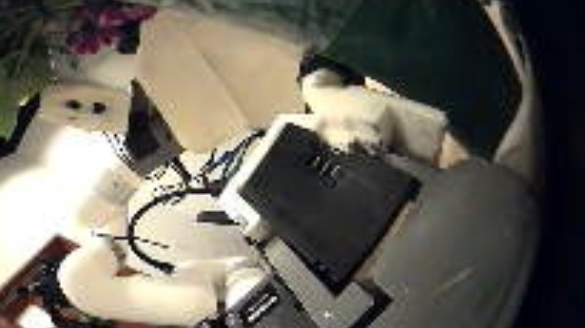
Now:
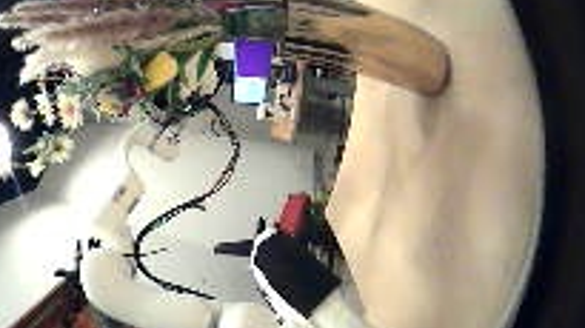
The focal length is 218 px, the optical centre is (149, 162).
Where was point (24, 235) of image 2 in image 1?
[3, 198]
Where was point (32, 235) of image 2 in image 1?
[12, 199]
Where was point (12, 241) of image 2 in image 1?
out of view
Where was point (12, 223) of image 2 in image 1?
out of view
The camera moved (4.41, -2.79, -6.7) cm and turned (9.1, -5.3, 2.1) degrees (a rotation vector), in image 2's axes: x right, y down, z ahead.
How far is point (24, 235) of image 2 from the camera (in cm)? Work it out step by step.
In image 1: (3, 198)
Lens distortion: too large to triangulate
Depth ≈ 253.4 cm
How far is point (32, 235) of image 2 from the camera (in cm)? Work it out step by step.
In image 1: (12, 199)
Lens distortion: too large to triangulate
Depth ≈ 255.6 cm
